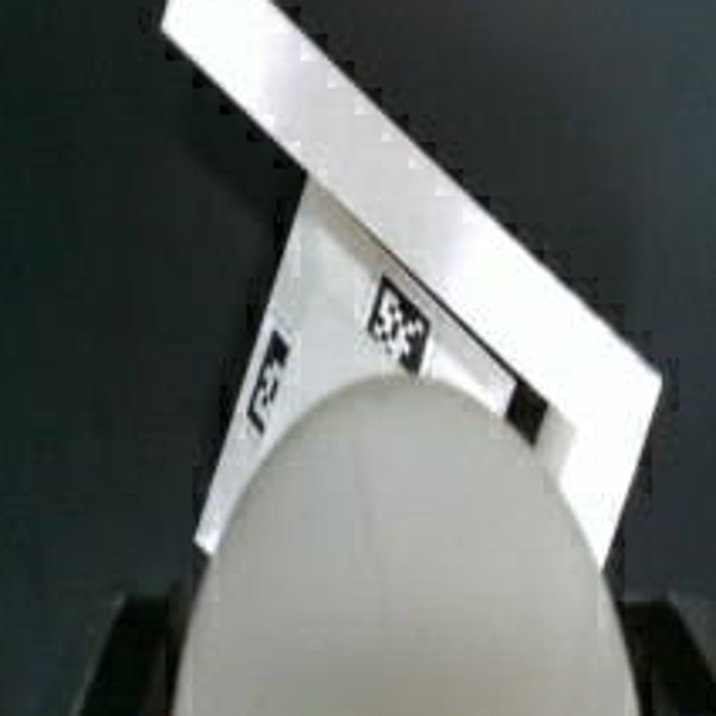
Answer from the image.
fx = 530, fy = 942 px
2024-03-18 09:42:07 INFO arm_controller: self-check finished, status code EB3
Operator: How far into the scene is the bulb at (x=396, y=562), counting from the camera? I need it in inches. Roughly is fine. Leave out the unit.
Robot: 3
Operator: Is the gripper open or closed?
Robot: The gripper is open, with its dark fingers apart on either side of the photo's bottom edge.
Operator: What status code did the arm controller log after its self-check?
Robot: The logged status code was EB3.
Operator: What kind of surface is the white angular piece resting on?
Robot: The white angular piece is on a dark, plain surface.
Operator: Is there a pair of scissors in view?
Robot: No, there are no scissors in view.
